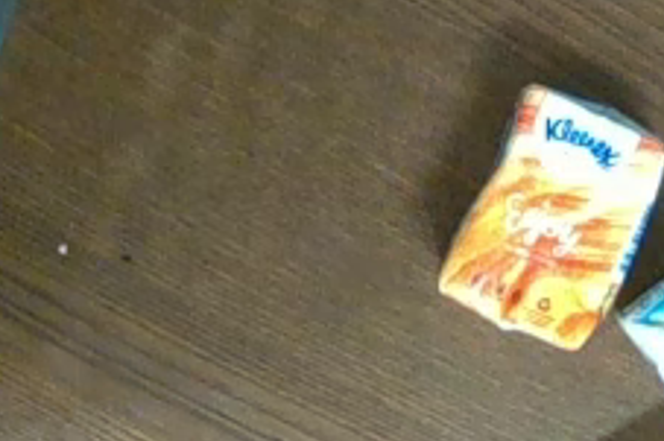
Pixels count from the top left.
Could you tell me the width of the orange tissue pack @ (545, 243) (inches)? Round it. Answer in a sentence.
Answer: The orange tissue pack @ (545, 243) is roughly 2 inches across.
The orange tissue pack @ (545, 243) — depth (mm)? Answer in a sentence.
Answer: The orange tissue pack @ (545, 243) sits 313 millimetres from the camera.
